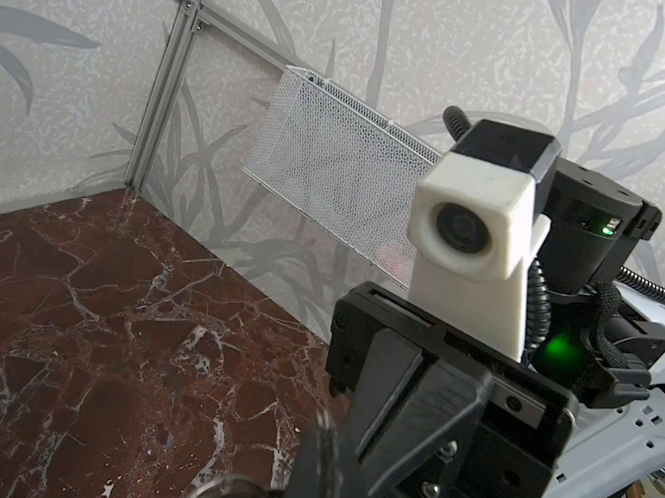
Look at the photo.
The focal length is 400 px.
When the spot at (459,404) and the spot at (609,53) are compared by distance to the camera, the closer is the spot at (459,404).
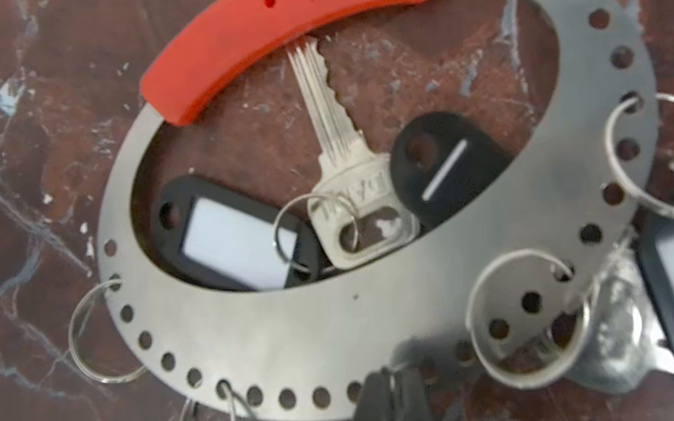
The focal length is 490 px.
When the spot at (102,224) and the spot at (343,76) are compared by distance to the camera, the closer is the spot at (343,76).
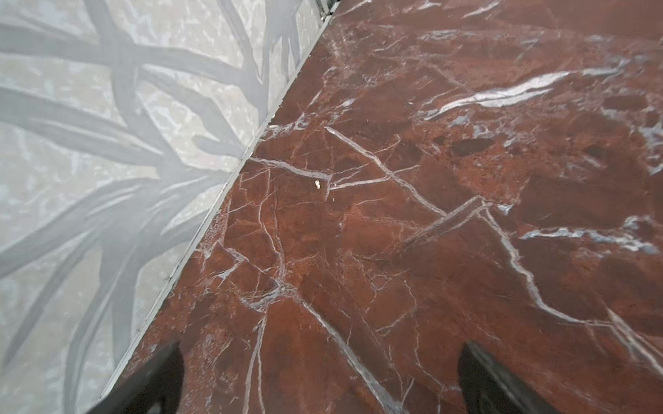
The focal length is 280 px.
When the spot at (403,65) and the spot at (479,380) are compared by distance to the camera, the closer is the spot at (479,380).
